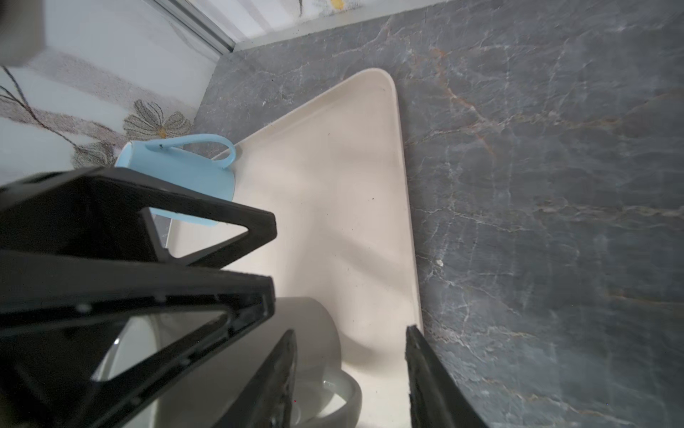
If grasping right here misses the light blue mug, was the gripper too far to the left or right in the camera view?
A. right
B. left
A. right
Which side of the gripper, left or right, faces toward the light blue mug in the camera image?
A. left
B. right
A. left
